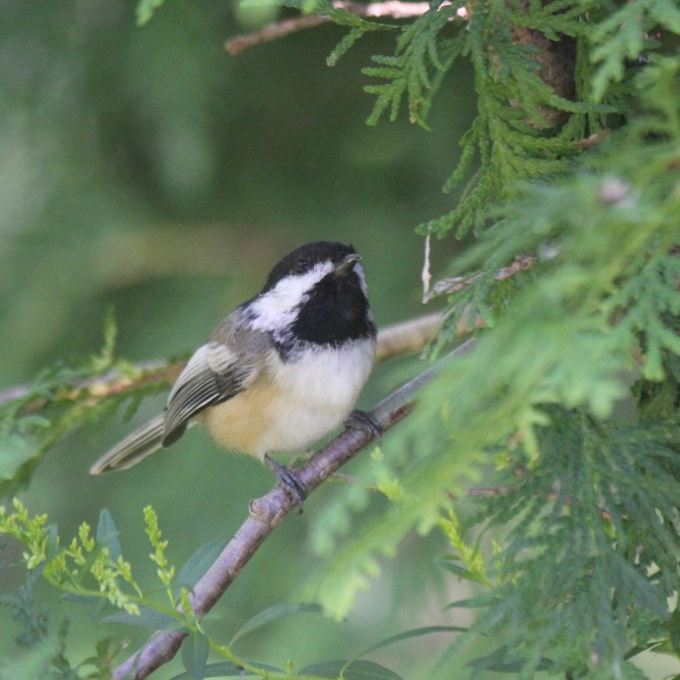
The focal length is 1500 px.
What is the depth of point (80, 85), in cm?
71.7
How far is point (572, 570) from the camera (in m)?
0.379
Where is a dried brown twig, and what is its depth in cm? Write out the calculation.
Position in the image: (323, 18)
Edge pixels: (225, 42), (464, 8)
Size in the image = sqrt((464 - 225)^2 + (42 - 8)^2) = 241 px
Actual size: about 7.4 cm
Depth = focal length * actual size / size in the image = 1500 * 7.4 / 241 = 46.1 cm
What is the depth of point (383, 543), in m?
0.338
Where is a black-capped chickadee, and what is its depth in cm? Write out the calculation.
Position in the image: (275, 366)
Edge pixels: (94, 473), (365, 284)
Size in the image = sqrt((365 - 94)^2 + (473 - 284)^2) = 330 px
Actual size: about 12.6 cm
Depth = focal length * actual size / size in the image = 1500 * 12.6 / 330 = 57.3 cm
